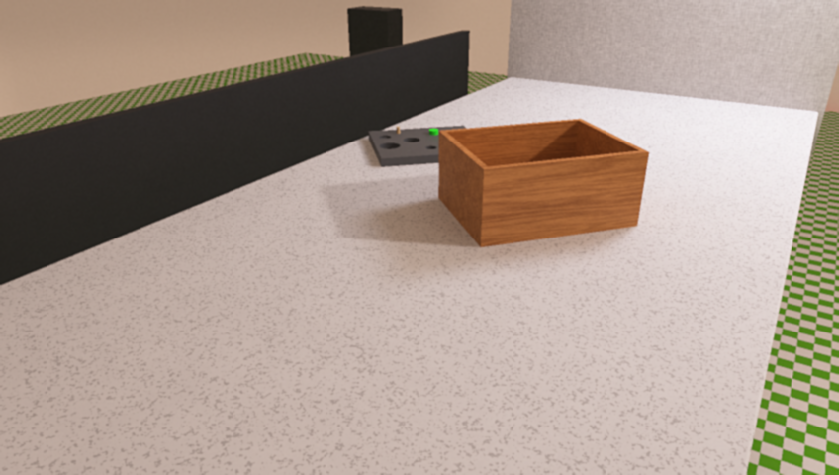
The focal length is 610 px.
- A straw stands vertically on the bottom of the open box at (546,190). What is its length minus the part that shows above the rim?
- 8.5 cm.
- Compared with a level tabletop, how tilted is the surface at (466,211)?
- 90 deg.
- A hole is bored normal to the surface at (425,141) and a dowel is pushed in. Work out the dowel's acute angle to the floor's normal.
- 0 deg.
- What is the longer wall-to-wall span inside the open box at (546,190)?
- 18.7 cm.
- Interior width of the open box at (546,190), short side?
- 14.0 cm.
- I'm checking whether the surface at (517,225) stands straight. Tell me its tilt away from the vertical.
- 0 deg.
